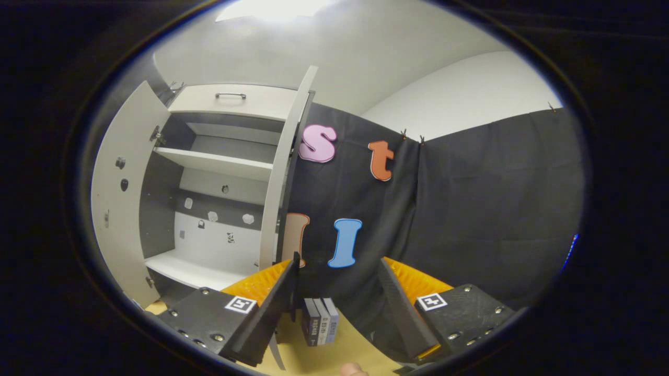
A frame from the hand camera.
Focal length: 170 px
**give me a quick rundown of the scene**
Fisheye view with two gripper jaws at the bottom, each with orange parts and a black-and-white marker. An open white and grey cabinet stands on the left, and colored letters hang on a black curtain beside it. A few small grey boxes with printed text sit low in the middle, between the jaws.

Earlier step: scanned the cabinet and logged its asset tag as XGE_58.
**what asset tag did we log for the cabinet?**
The cabinet's asset tag was logged as XGE_58.

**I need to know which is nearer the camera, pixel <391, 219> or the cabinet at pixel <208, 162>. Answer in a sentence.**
The cabinet at pixel <208, 162> is nearer the lens.

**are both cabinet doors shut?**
No, they're open.

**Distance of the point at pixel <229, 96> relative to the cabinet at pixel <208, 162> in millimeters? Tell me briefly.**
About 259 mm, straight-line.

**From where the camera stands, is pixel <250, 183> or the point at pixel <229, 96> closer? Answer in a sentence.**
The point at pixel <229, 96> is nearer the lens.

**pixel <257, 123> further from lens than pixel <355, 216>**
no

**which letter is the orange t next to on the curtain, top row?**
It's next to the pink letter s.

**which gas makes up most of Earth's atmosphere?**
Nitrogen

